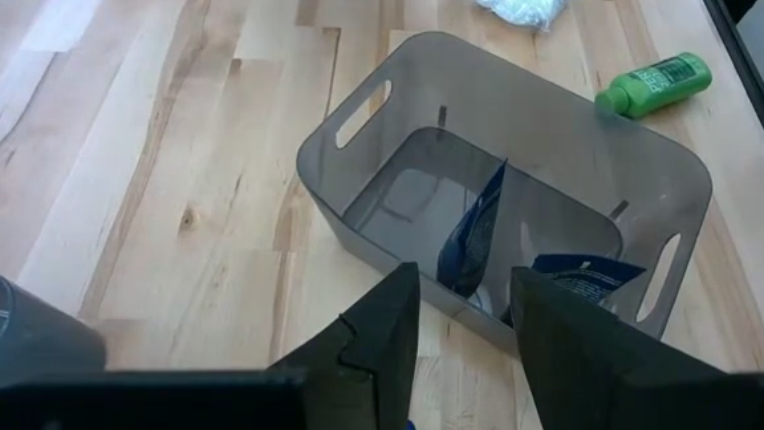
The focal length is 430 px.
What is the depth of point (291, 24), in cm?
38.5
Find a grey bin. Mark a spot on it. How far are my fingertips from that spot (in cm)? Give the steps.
Where the fingertips would meet: at (466, 282), depth ≈ 11.0 cm
Grey bin: at (606, 187), depth ≈ 29.0 cm
Ahead = object depth - fingertip depth = 29.0 - 11.0 = 18.0 cm
Right of the fingertips ≈ 11.2 cm
Down from the fingertips ≈ -3.2 cm
Straight-line distance = sqrt(ahead^2 + right^2 + down^2) = sqrt(18.0^2 + 11.2^2 + (-3.2)^2) = 21.4 cm
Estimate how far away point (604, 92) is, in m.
0.340
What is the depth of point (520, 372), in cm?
25.4
